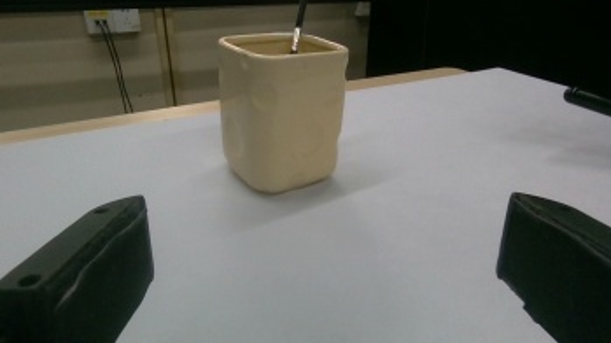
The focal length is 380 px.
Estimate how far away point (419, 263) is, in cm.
24.4
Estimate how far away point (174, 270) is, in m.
0.232
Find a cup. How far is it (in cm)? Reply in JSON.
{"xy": [284, 111], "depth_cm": 26.4}
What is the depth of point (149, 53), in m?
1.397
